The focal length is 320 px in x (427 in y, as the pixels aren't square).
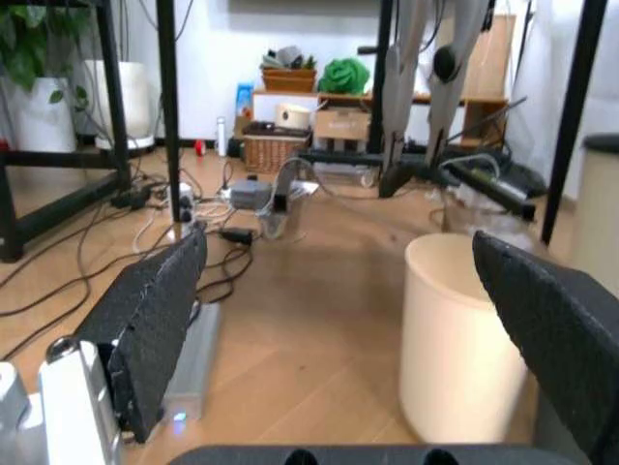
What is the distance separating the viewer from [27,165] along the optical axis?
166.7cm

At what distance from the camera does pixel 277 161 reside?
2071 millimetres

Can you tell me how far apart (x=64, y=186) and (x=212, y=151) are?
3.557 ft

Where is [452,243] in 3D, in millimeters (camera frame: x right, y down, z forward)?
(295, 16, 630)

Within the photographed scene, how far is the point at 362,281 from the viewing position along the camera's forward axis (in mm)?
1039

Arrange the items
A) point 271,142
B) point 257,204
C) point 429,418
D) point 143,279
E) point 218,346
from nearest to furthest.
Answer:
point 143,279
point 429,418
point 218,346
point 257,204
point 271,142

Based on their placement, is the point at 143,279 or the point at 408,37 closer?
the point at 143,279

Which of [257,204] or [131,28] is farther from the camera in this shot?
[131,28]

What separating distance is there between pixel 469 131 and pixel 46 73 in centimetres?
303.5

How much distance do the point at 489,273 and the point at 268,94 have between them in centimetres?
228.1

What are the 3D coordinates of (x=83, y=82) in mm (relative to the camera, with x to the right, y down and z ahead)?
(-1604, -808, 2211)

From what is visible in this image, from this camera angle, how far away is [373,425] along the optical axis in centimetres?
60.1

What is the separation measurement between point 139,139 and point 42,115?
61.9 cm

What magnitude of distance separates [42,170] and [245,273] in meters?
1.773

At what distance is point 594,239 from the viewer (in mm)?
396

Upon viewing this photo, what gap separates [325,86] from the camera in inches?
88.58

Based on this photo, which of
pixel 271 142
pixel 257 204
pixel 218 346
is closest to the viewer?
pixel 218 346

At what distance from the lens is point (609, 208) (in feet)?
1.224

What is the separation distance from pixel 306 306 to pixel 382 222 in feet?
2.304

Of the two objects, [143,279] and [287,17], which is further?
[287,17]

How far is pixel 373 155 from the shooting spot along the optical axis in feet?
6.199

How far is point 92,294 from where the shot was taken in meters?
0.912

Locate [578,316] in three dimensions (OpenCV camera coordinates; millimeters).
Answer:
(66, 15, 75)
